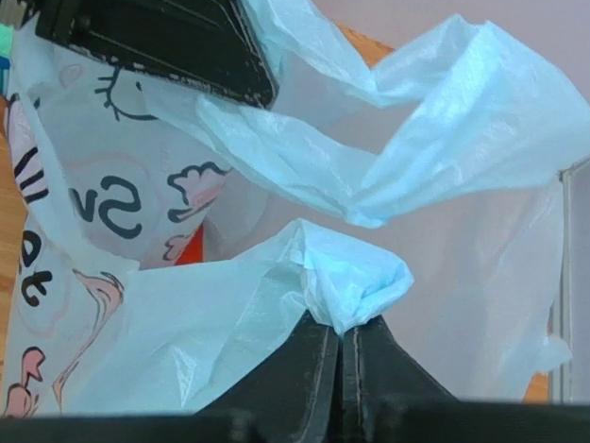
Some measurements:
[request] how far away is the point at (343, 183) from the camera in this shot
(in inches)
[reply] 8.2 inches
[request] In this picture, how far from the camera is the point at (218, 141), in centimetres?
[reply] 24.1 centimetres
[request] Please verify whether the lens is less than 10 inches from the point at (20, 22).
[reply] Yes
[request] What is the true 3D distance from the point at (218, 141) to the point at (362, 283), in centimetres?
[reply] 12.9 centimetres
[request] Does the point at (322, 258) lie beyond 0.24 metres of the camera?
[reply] No
